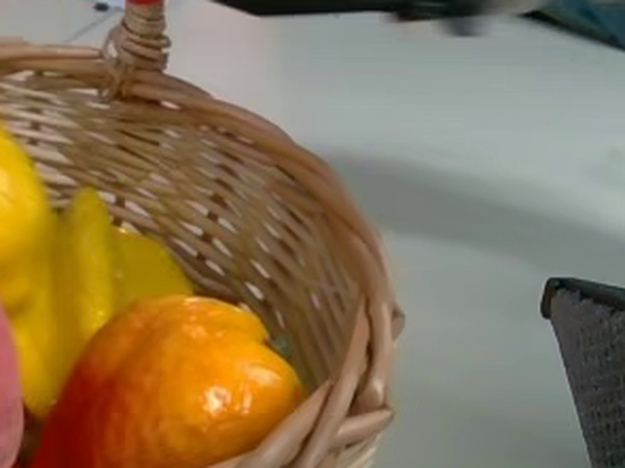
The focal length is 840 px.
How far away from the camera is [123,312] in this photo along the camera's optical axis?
19.8cm

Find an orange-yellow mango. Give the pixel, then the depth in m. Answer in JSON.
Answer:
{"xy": [162, 394], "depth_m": 0.170}

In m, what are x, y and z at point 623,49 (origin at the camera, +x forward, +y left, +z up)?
(0.757, -0.262, 0.158)

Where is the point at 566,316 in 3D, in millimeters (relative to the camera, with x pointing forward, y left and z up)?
(105, -30, -10)

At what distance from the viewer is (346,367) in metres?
0.168

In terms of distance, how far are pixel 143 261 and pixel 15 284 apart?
58 millimetres

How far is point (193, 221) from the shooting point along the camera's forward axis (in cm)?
27.4

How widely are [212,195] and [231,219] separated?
0.010 m

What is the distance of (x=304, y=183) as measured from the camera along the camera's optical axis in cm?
23.8

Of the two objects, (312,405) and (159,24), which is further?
(159,24)

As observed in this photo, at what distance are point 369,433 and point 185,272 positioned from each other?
12.9 centimetres

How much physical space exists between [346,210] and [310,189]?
0.017 meters

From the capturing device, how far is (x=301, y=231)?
240mm

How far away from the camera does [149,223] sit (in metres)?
0.280

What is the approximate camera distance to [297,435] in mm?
144

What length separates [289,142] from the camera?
0.245 m
